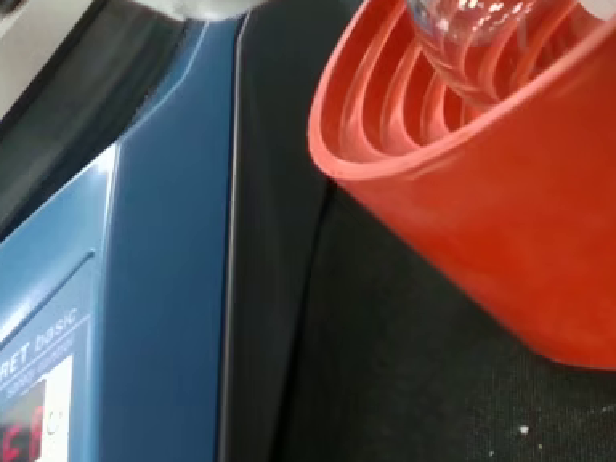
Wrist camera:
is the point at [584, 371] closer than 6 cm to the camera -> nope
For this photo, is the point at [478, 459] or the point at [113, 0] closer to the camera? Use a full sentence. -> Comparing the point at [478, 459] with the point at [113, 0], the nearer to the camera is the point at [478, 459].
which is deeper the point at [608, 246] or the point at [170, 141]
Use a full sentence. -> Looking at the point at [608, 246] and the point at [170, 141], the one further back is the point at [170, 141].
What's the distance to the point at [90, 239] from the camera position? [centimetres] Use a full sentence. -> The z-distance from the camera to the point at [90, 239] is 19.1 cm.
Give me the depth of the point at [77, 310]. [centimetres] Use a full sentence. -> From where the picture was taken, the point at [77, 310] is about 18.2 cm away.
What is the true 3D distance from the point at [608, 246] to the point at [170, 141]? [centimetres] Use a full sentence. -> The real-world distance between the point at [608, 246] and the point at [170, 141] is approximately 11.4 cm.
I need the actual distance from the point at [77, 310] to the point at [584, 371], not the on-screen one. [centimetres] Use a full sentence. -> A string stretched from the point at [77, 310] to the point at [584, 371] would measure 9.1 cm.
